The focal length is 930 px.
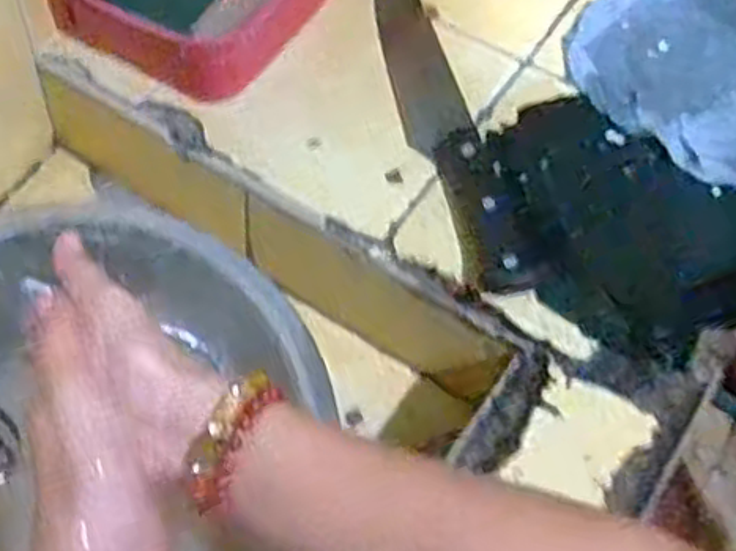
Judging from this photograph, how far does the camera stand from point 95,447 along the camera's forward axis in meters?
0.346

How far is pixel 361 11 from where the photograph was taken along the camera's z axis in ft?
2.239

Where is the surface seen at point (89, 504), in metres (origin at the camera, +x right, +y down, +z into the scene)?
(-0.105, 0.086, 0.339)

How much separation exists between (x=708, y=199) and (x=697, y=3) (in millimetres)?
170

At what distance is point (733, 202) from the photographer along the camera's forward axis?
63.4 centimetres

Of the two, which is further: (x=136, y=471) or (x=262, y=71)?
(x=262, y=71)

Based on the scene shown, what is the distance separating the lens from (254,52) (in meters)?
0.652

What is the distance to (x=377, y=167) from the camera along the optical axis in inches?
24.78

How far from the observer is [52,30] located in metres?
0.628

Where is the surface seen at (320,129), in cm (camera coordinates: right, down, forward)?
(-3.4, -10.0, 64.2)

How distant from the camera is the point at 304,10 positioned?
665 millimetres

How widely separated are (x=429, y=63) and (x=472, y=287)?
17.6 cm

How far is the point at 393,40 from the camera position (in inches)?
26.64

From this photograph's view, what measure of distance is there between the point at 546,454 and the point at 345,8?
343 millimetres

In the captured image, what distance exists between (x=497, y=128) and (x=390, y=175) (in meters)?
0.082

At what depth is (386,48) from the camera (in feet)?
2.212

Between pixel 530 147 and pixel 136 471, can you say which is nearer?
pixel 136 471

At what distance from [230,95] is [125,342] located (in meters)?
0.279

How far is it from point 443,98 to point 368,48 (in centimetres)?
6.6

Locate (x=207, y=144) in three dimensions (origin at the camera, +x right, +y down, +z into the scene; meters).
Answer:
(-0.111, -0.091, 0.628)
